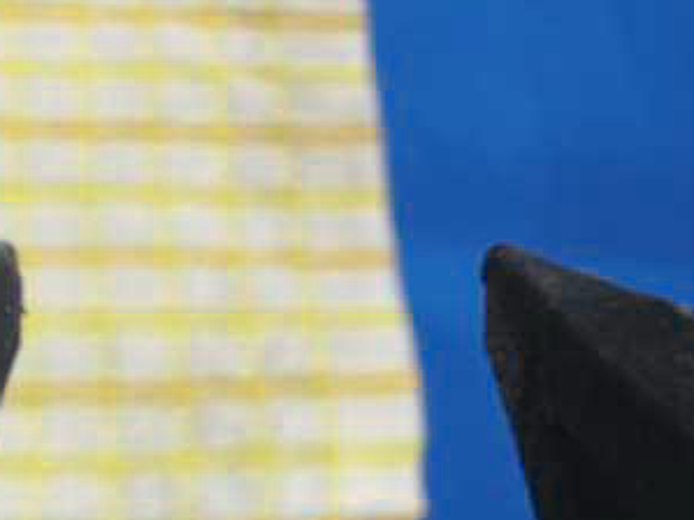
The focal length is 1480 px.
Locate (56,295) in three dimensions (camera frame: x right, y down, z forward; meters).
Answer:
(-0.053, 0.007, 0.266)

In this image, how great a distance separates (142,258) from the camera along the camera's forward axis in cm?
27.2

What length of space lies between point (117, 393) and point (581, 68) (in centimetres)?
12.6

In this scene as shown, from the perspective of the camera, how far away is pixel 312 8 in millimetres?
292

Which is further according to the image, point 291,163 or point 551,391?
point 291,163

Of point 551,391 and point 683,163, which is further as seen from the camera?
point 683,163

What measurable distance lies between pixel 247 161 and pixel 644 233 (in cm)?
8.8

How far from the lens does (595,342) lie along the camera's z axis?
0.118 metres

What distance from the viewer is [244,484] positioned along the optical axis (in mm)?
265

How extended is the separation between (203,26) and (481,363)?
85mm

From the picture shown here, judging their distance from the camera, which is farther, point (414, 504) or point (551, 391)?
point (414, 504)

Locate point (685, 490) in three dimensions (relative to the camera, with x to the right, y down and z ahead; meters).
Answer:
(0.022, 0.015, 0.099)

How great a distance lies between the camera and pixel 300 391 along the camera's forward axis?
0.894ft

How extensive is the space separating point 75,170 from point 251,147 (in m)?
0.034

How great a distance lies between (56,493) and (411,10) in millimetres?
126

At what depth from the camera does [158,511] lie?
10.21 inches

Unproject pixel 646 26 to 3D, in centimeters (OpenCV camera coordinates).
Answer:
(6.5, -5.1, 32.8)

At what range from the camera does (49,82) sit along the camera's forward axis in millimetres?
275

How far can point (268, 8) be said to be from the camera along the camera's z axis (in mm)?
289

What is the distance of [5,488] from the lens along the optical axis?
0.252 meters
